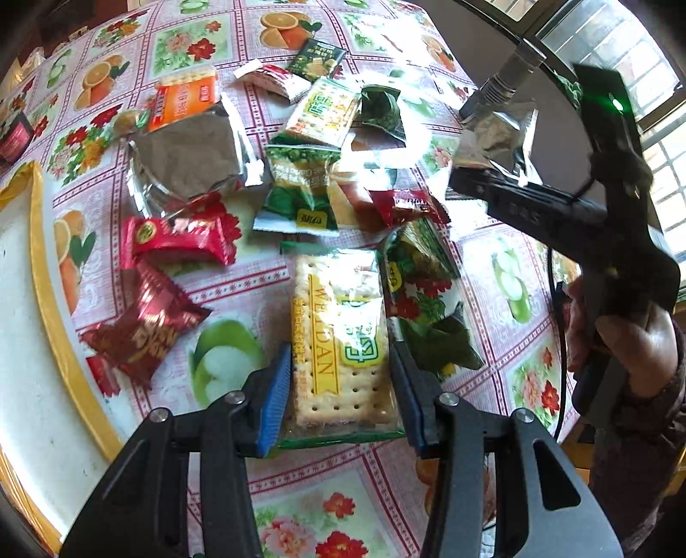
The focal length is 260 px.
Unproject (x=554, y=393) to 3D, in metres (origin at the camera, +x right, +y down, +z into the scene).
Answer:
(0.235, 0.121, 0.199)

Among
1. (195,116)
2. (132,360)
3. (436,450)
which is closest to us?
(436,450)

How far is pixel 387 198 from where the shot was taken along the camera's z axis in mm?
172

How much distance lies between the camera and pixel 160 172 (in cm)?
12.2

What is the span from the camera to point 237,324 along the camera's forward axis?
0.464ft

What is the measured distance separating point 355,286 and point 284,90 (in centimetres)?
18.6

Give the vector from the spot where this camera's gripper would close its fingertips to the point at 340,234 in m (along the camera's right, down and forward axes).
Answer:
(0.000, -0.067, 0.043)

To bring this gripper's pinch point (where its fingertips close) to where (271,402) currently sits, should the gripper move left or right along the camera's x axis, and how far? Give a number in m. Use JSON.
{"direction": "left", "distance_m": 0.022}

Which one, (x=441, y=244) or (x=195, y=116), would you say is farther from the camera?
(x=441, y=244)

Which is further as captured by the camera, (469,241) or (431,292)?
(469,241)

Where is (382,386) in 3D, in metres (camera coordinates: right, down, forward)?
(0.018, 0.045, 0.108)

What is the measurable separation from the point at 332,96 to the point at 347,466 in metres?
0.275

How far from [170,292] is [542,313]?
0.318 metres

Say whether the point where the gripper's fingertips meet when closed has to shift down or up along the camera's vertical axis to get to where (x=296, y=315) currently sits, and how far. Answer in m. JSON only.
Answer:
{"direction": "up", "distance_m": 0.020}

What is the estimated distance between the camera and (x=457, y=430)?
6.1 cm

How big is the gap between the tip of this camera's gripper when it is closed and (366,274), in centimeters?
4.1

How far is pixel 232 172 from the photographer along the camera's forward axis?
0.456ft

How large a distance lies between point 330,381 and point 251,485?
0.094 meters

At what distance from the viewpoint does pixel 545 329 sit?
0.214 metres

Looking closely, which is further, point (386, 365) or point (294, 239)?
point (294, 239)

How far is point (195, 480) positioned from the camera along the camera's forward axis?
0.107 m

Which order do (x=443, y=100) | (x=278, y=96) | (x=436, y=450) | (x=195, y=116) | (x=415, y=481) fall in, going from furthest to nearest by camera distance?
(x=443, y=100), (x=278, y=96), (x=415, y=481), (x=195, y=116), (x=436, y=450)

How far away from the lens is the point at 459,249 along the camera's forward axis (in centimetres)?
20.1

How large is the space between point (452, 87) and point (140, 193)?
0.394 meters

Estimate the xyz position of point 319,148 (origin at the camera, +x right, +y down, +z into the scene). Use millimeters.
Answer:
(-14, -93, 165)

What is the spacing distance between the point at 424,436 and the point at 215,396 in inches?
4.52

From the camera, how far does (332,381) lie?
10.5cm
